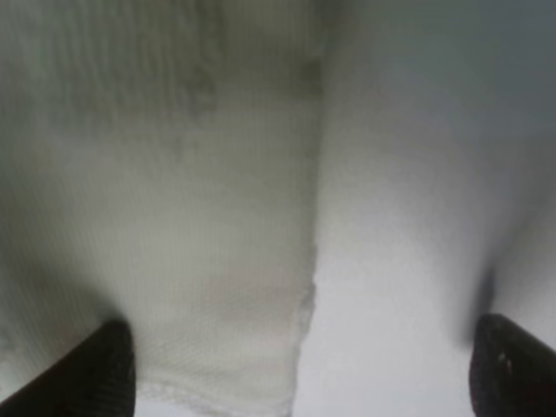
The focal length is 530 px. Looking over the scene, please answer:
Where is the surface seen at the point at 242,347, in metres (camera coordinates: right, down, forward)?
(-0.010, 0.033, 0.129)

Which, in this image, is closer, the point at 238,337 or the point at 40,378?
the point at 40,378

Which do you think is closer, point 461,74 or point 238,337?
point 461,74

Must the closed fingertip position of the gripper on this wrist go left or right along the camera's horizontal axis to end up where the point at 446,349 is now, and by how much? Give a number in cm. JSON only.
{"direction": "right", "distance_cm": 3.8}

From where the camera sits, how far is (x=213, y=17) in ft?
0.284

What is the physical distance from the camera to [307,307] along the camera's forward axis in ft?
0.405

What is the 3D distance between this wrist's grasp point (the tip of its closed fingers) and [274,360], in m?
0.013

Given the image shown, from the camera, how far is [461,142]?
0.332 feet

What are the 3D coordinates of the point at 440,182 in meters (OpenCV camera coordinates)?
(0.032, -0.006, 0.106)

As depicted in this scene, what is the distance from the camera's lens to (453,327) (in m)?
0.129

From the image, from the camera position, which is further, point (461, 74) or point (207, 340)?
point (207, 340)

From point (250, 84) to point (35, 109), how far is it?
0.127 feet

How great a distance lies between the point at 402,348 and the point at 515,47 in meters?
0.076

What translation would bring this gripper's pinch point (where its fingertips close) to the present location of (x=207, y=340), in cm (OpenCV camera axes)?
(-2.2, 0.1, 0.3)

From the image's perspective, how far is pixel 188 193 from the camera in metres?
0.105

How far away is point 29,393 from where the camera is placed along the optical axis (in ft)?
0.294

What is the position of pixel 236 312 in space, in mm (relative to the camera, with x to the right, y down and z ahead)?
(-11, 23, 123)

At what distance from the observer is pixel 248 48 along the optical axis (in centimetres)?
9.0

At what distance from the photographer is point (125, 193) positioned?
4.10 inches

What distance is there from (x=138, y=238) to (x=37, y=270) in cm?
2.3

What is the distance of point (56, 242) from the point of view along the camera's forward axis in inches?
4.31

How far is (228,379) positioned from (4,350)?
54mm

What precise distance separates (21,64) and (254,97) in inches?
1.57
